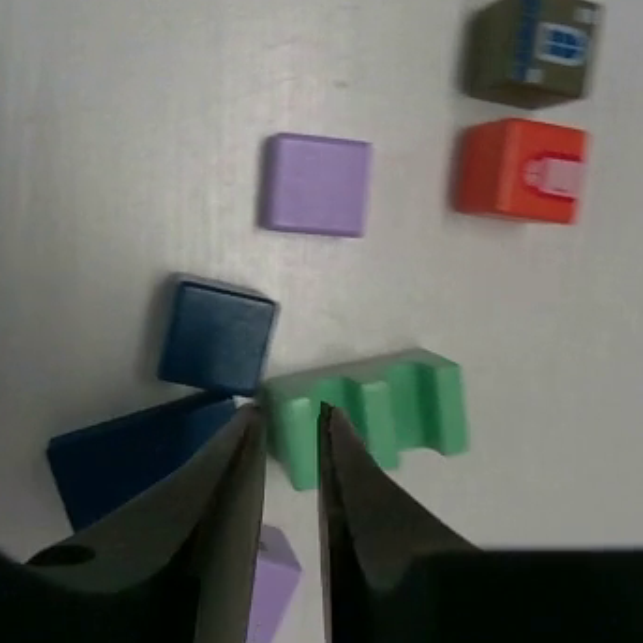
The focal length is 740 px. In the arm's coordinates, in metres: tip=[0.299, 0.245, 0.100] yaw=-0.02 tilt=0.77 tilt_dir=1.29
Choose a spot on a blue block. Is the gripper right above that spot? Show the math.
Blue block: pixel (218, 332)
Spot straight below the gripper: (242, 365)
Offset right in the image ≈ -0.007 m
Offset up in the image ≈ 0.010 m
Image right, in the arm's axes = (cos(yaw), sin(yaw)) = (cos(-0.02), sin(-0.02)) = (1.000, -0.020)
Image up, in the arm's axes = (-sin(yaw), cos(yaw)) = (0.020, 1.000)
Move = offset right * image right + offset up * image up = -0.007 * (1.000, -0.020) + 0.010 * (0.020, 1.000) = (-0.007, 0.010) m
Goal = tip + move = (0.299, 0.245) + (-0.007, 0.010) = (0.292, 0.255) m
Distance to move = sqrt((-0.007)^2 + 0.010^2) = 0.012 m
Lined up (within 0.02 m)? 0.012 < 0.02, so yes
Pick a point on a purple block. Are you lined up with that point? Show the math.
Purple block: pixel (317, 177)
Spot straight below the gripper: (242, 365)
Offset right in the image ≈ 0.026 m
Offset up in the image ≈ 0.056 m
Image right, in the arm's axes = (cos(yaw), sin(yaw)) = (cos(-0.02), sin(-0.02)) = (1.000, -0.020)
Image up, in the arm's axes = (-sin(yaw), cos(yaw)) = (0.020, 1.000)
Move = offset right * image right + offset up * image up = 0.026 * (1.000, -0.020) + 0.056 * (0.020, 1.000) = (0.027, 0.055) m
Goal = tip + move = (0.299, 0.245) + (0.027, 0.055) = (0.326, 0.300) m
Distance to move = sqrt(0.027^2 + 0.055^2) = 0.061 m
Lined up (within 0.02 m)? 0.061 >= 0.02, so no
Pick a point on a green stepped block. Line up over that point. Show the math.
Green stepped block: pixel (402, 398)
Spot straight below the gripper: (242, 365)
Offset right in the image ≈ 0.053 m
Offset up in the image ≈ -0.015 m
Image right, in the arm's axes = (cos(yaw), sin(yaw)) = (cos(-0.02), sin(-0.02)) = (1.000, -0.020)
Image up, in the arm's axes = (-sin(yaw), cos(yaw)) = (0.020, 1.000)
Move = offset right * image right + offset up * image up = 0.053 * (1.000, -0.020) + (-0.015) * (0.020, 1.000) = (0.053, -0.016) m
Goal = tip + move = (0.299, 0.245) + (0.053, -0.016) = (0.352, 0.229) m
Distance to move = sqrt(0.053^2 + (-0.016)^2) = 0.055 m
Lined up before moving (within 0.02 m)? 0.055 >= 0.02, so no
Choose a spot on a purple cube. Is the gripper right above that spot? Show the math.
Purple cube: pixel (276, 570)
Spot straight below the gripper: (242, 365)
Offset right in the image ≈ 0.010 m
Offset up in the image ≈ -0.065 m
Image right, in the arm's axes = (cos(yaw), sin(yaw)) = (cos(-0.02), sin(-0.02)) = (1.000, -0.020)
Image up, in the arm's axes = (-sin(yaw), cos(yaw)) = (0.020, 1.000)
Move = offset right * image right + offset up * image up = 0.010 * (1.000, -0.020) + (-0.065) * (0.020, 1.000) = (0.009, -0.065) m
Goal = tip + move = (0.299, 0.245) + (0.009, -0.065) = (0.308, 0.180) m
Distance to move = sqrt(0.009^2 + (-0.065)^2) = 0.066 m
Lined up (within 0.02 m)? 0.066 >= 0.02, so no
